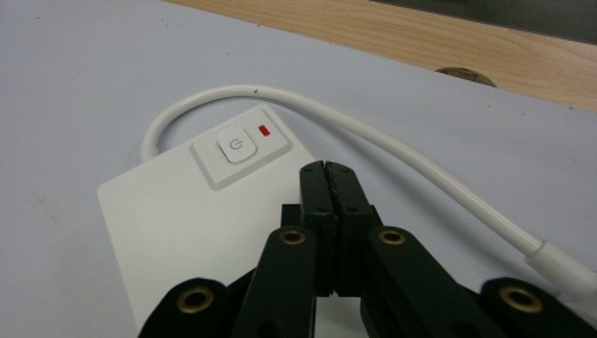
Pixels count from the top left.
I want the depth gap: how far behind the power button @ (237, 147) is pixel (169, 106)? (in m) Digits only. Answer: 0.055
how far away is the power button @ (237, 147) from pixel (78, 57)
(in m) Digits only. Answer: 0.176
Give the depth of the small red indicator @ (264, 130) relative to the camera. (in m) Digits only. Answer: 0.136
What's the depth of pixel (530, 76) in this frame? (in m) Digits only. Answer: 0.210
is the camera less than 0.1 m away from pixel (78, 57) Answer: no
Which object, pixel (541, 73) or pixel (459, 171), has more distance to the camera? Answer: pixel (541, 73)
